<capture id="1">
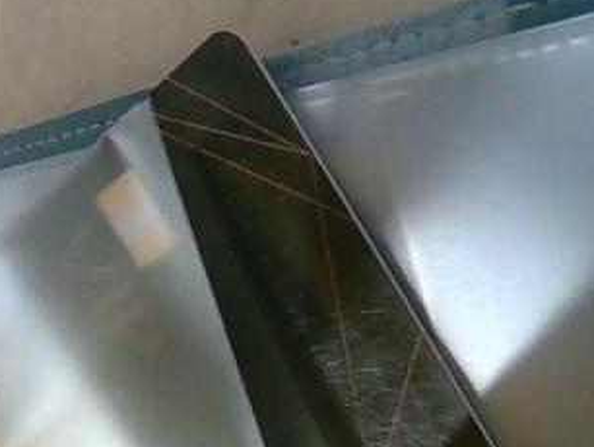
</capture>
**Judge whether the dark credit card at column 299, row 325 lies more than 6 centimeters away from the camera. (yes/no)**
yes

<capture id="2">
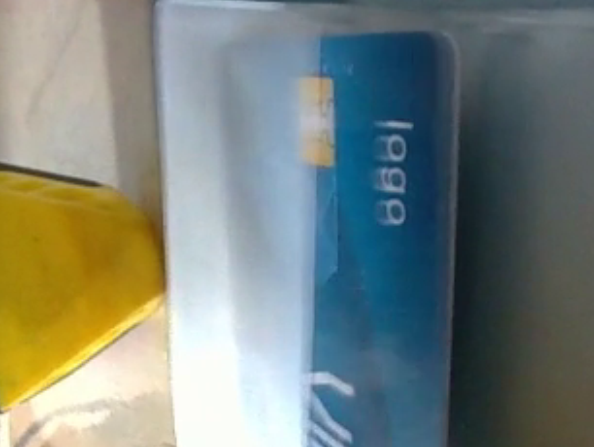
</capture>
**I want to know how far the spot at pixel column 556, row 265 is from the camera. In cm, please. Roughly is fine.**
I'd say 9 centimeters.

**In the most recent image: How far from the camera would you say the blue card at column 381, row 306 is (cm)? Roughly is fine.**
9 centimeters.

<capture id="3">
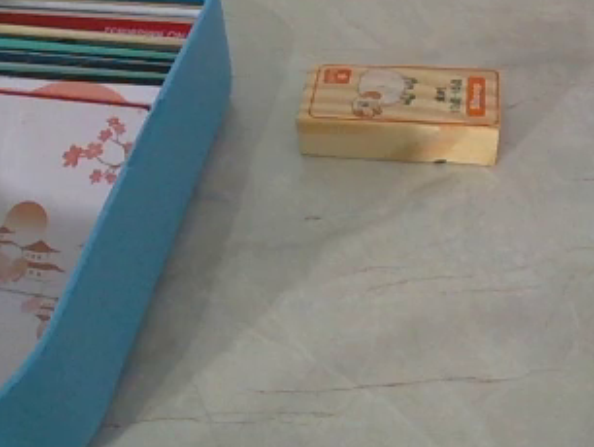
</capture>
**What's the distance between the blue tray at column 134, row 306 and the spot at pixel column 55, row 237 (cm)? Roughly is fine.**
Roughly 3 centimeters in a straight line.

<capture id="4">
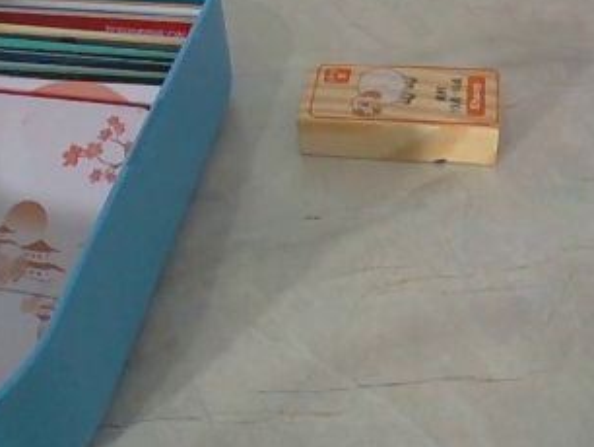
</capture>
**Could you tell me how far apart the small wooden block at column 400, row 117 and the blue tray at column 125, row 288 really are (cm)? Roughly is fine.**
I get 10 centimeters.

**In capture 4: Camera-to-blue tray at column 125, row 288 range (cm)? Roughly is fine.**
18 centimeters from the camera.

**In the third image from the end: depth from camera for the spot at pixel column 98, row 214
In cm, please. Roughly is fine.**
Roughly 16 centimeters from the viewpoint.

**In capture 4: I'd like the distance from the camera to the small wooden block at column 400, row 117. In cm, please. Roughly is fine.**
The camera is 23 centimeters from the small wooden block at column 400, row 117.

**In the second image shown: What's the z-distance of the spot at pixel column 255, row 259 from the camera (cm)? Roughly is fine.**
12 centimeters or so.

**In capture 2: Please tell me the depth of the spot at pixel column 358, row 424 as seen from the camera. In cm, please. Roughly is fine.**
Looks like 9 centimeters.

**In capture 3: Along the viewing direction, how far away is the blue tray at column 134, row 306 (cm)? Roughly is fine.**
The camera is 19 centimeters from the blue tray at column 134, row 306.

